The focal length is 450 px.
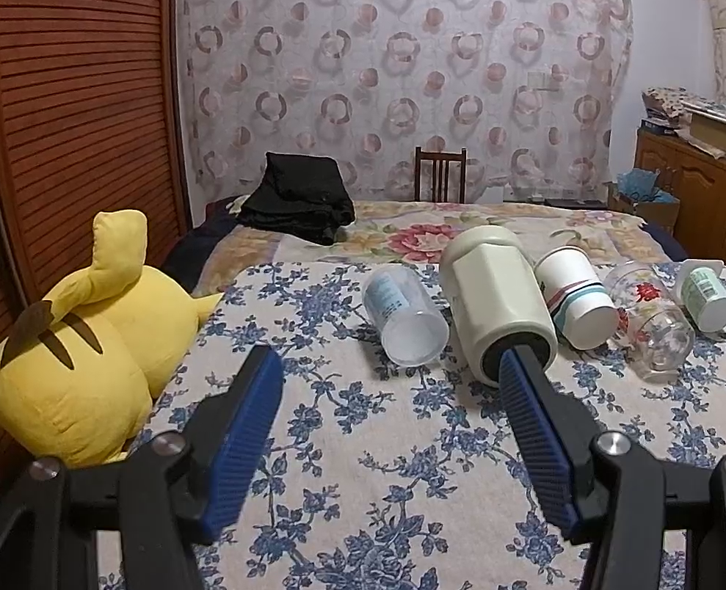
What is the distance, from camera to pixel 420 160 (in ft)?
6.924

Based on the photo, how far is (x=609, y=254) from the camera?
1.147m

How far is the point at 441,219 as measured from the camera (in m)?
1.441

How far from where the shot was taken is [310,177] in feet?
4.403

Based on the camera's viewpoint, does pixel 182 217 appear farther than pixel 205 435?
Yes

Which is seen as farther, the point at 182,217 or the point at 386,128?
the point at 386,128

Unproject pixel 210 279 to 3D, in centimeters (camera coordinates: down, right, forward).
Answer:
(-3.0, -34.7, 98.6)

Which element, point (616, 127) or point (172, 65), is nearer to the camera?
point (172, 65)

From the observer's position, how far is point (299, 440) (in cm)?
30.1

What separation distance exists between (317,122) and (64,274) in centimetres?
157.1

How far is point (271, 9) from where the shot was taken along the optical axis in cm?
179.3

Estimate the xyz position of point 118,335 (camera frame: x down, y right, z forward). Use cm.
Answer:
(6.9, -36.0, 59.5)

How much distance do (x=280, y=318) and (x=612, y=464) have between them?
39.1cm

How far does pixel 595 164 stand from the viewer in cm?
202.2

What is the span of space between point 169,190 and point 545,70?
1765mm

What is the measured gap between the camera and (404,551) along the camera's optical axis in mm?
222

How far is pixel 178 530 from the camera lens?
6.1cm

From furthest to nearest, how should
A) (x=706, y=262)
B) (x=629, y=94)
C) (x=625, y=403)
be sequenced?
(x=629, y=94)
(x=706, y=262)
(x=625, y=403)

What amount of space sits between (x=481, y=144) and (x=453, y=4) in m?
0.709

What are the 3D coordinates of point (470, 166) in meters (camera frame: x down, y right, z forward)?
(-0.633, 0.533, 2.125)

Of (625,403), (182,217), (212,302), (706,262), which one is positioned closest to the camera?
(625,403)

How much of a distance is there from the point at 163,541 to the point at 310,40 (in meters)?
2.198

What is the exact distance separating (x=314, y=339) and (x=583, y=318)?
0.783ft
